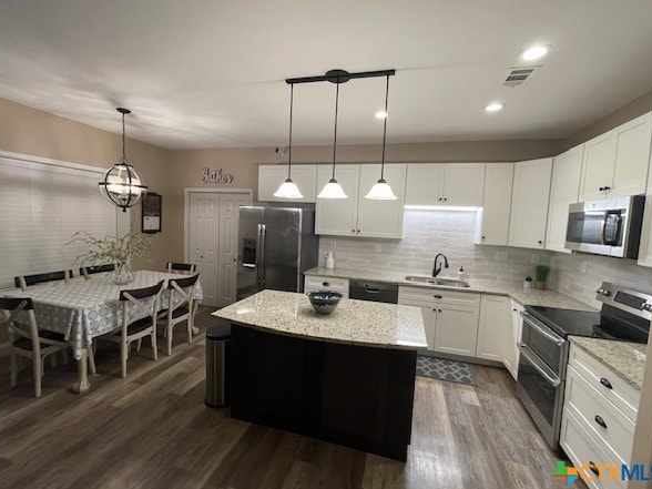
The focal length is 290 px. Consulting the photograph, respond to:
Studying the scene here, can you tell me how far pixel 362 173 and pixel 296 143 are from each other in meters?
1.12

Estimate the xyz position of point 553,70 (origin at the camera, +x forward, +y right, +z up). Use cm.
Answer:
(194, 157, 120)

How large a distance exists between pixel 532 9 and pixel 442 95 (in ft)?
3.40

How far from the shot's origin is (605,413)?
1618 millimetres

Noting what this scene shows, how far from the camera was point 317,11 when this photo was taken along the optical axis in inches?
58.7

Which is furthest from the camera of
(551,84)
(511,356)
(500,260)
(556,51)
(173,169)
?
(173,169)

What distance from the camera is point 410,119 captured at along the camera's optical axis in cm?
302

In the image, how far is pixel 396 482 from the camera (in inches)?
72.5

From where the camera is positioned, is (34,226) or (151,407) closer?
(151,407)

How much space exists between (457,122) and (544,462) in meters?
3.03

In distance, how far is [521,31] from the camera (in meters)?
1.56

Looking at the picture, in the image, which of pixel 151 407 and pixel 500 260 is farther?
pixel 500 260

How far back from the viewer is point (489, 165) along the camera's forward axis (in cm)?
345

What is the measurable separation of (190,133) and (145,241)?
164 centimetres

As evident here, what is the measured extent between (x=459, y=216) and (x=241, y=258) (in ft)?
9.96

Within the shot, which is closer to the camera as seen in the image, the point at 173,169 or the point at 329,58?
the point at 329,58

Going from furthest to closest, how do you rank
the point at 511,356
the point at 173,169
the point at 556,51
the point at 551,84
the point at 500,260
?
the point at 173,169 → the point at 500,260 → the point at 511,356 → the point at 551,84 → the point at 556,51

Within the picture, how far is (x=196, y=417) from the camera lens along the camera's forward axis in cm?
238

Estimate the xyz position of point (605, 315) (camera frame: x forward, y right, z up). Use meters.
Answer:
(2.21, 2.16, -0.54)

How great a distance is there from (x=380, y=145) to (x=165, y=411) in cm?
383

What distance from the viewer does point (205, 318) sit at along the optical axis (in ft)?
14.8

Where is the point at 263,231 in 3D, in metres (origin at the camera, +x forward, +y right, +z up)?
(3.88, -0.84, 0.19)

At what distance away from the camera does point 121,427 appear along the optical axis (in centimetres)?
223
